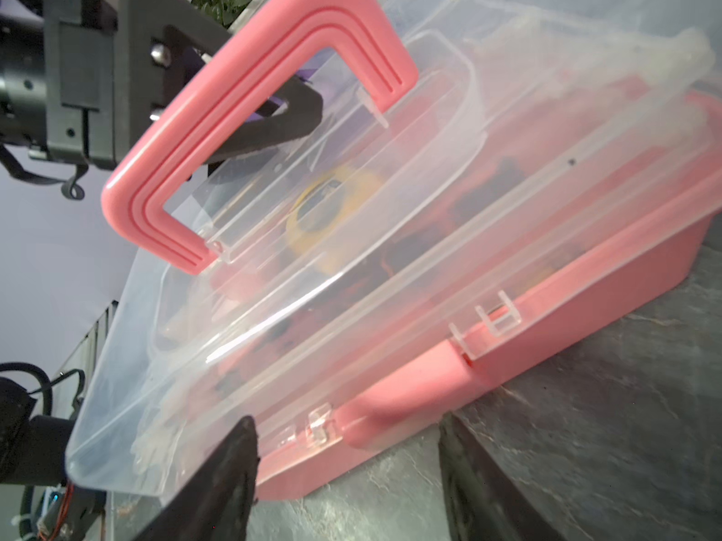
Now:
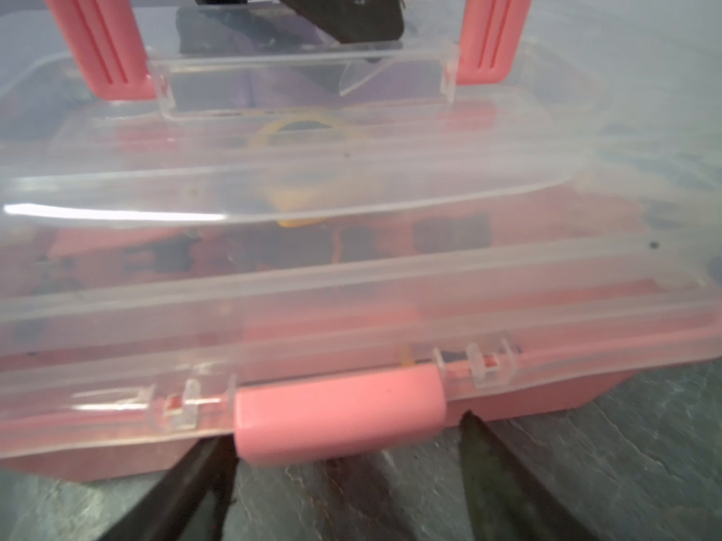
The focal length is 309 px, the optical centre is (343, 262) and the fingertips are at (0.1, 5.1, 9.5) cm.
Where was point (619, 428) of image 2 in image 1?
out of view
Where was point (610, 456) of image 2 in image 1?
out of view
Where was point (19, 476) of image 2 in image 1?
[280, 504]
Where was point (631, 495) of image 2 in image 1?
out of view
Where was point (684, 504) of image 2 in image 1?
out of view
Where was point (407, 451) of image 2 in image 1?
[534, 386]
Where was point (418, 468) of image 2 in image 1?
[550, 396]
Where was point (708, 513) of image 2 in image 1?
out of view
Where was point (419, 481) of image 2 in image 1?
[555, 406]
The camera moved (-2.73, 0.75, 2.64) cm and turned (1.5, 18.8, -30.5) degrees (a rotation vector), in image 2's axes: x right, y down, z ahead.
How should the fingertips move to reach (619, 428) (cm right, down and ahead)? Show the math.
Match in image 1: out of view, so can't triangulate
Estimated depth ~ 13.8 cm
Right of the camera ~ 12.4 cm
Down from the camera ~ 6.9 cm
Offset = (right, down, depth) - fingertips = (12.4, 6.9, 13.8) - (0.1, 5.1, 9.5) = (12.3, 1.8, 4.3) cm
Between the fingers? no
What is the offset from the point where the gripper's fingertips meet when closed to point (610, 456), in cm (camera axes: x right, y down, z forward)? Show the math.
Match in image 1: out of view, so can't triangulate
Estimated depth ~ 13.2 cm
Right of the camera ~ 11.4 cm
Down from the camera ~ 7.8 cm
Offset = (right, down, depth) - fingertips = (11.4, 7.8, 13.2) - (0.1, 5.1, 9.5) = (11.3, 2.7, 3.7) cm
Between the fingers? no
